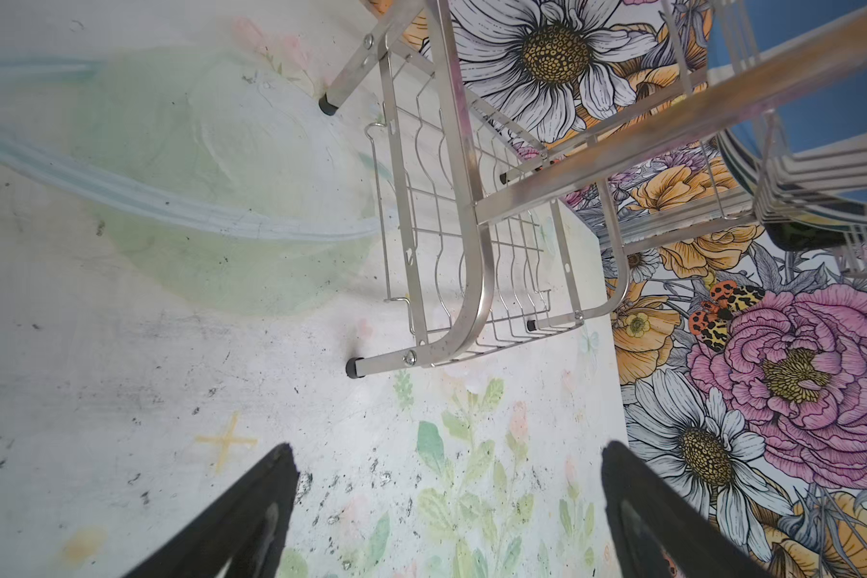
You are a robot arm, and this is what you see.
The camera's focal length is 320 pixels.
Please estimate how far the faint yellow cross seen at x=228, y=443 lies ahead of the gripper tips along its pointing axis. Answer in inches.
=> 3 inches.
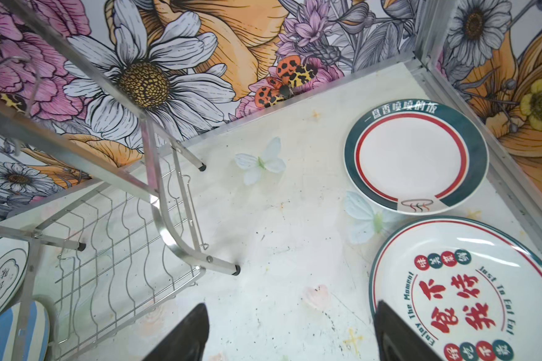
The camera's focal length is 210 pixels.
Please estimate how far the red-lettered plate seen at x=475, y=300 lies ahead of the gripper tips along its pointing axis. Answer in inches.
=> 4 inches.
